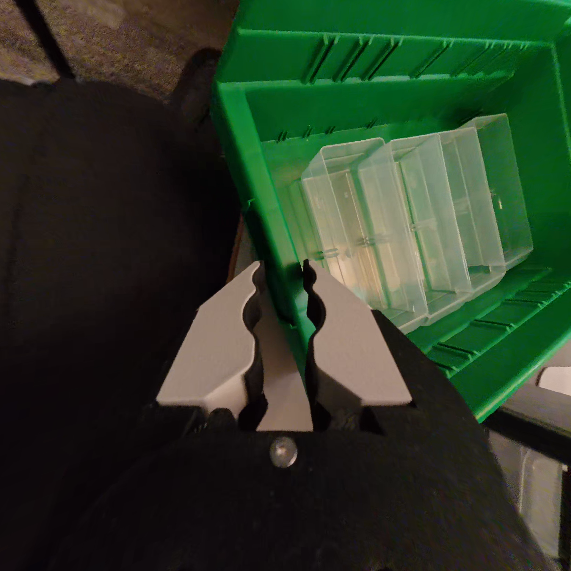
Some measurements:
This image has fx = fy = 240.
(1) Compute the depth of the point at (456,33) in camera coordinates.
Solution: 15.1 centimetres
(2) depth from camera for the point at (569,265)
Solution: 23.6 centimetres
(3) Depth reading at the point at (85,415)?
Solution: 14.7 centimetres
(4) What's the camera's distance to the point at (49,249)?
Solution: 14.1 centimetres
